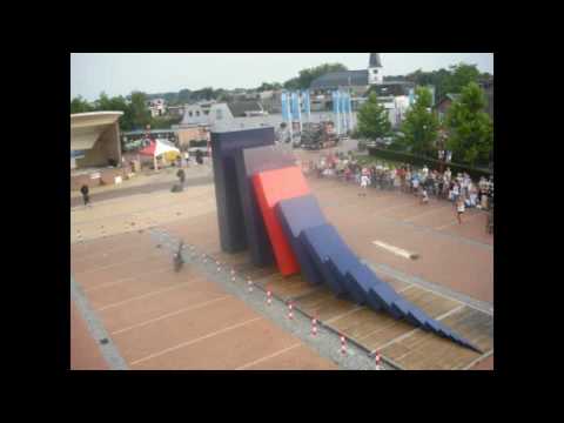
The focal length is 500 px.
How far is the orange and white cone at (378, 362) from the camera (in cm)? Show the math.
Edge pixels: (378, 353), (378, 370)
Actual size ≈ 34.6 cm
Apparent size = 370 - 353 = 17 px
Distance = focal length · actual size / apparent size = 500 · 34.6 / 17 = 1017.6 cm
